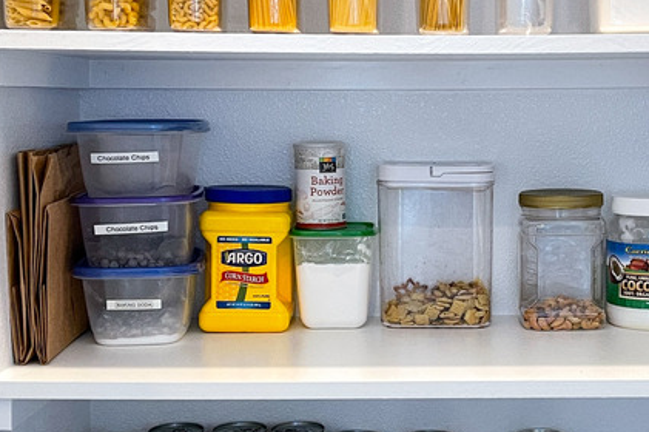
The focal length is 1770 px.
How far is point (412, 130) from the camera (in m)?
1.793
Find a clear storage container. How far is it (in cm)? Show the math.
Position in the image: (435, 244)
Edge pixels: (435, 162), (435, 326)
Apparent span = 326 - 162 = 164 px
Real span: about 16.3 cm
Depth = focal length * real span / apparent span = 1770 * 16.3 / 164 = 175.9 cm
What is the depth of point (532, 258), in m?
1.754
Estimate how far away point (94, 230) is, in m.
1.635
